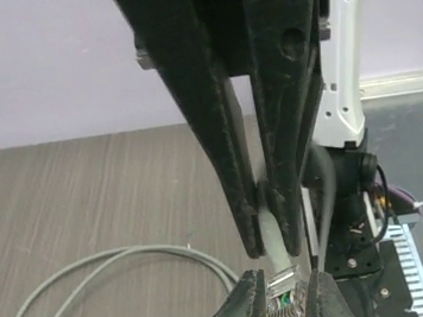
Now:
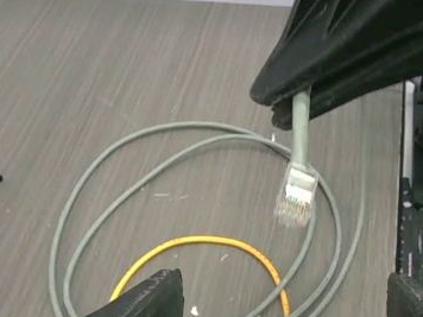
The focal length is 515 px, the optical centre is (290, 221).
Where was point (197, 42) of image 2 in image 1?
[102, 173]
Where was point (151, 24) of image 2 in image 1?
[56, 166]
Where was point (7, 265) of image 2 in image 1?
out of view
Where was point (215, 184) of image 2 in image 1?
[143, 304]
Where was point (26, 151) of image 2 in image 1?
out of view
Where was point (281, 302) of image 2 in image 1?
out of view
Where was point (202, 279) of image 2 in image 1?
out of view
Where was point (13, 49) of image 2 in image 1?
out of view
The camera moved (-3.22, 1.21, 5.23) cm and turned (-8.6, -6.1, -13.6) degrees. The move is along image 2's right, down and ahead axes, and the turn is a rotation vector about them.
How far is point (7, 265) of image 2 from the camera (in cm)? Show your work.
Match in image 1: out of view, so can't triangulate
Depth by eye: about 53.6 cm
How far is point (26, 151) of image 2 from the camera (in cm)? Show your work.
Match in image 1: out of view, so can't triangulate
Depth by eye: about 63.0 cm
